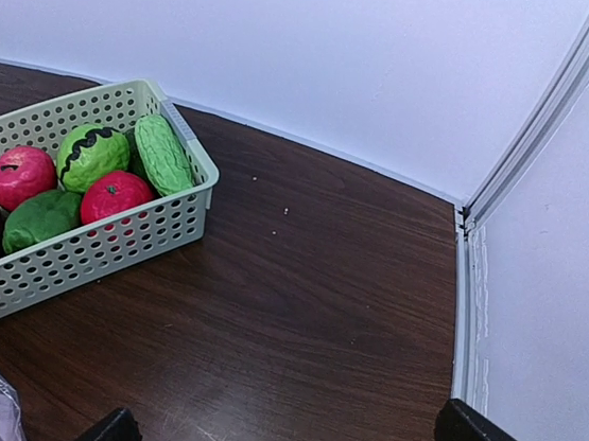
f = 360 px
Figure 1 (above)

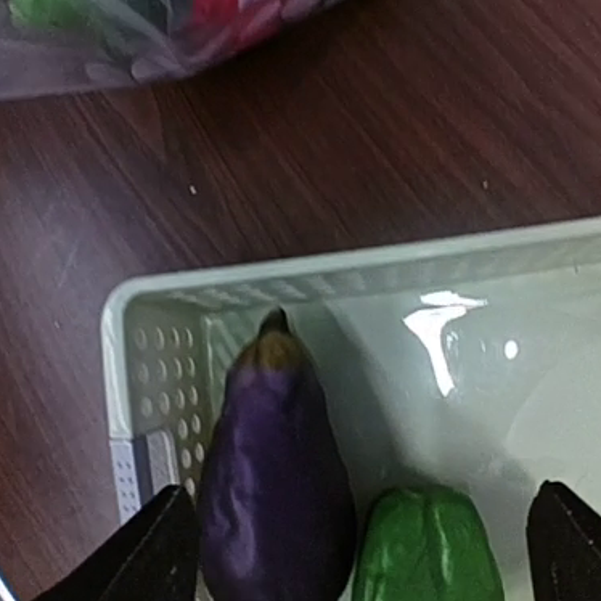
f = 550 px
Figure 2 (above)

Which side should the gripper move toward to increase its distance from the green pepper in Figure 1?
right
